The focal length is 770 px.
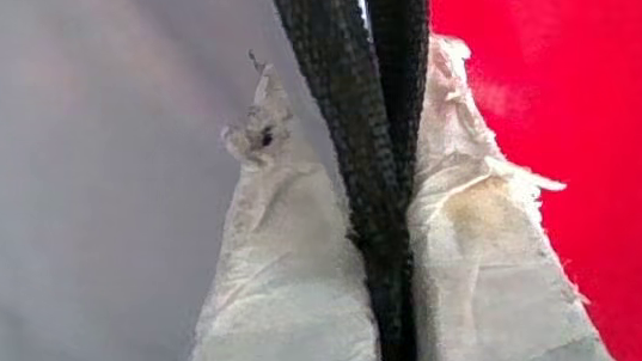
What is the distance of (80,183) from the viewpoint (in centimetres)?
19.1

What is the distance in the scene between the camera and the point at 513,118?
0.743ft

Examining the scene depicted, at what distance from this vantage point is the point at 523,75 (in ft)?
0.739

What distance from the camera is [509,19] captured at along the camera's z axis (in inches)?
8.61

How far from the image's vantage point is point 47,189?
189mm

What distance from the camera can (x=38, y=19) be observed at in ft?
0.578

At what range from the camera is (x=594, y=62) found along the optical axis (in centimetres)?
23.0

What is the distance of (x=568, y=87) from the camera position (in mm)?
230
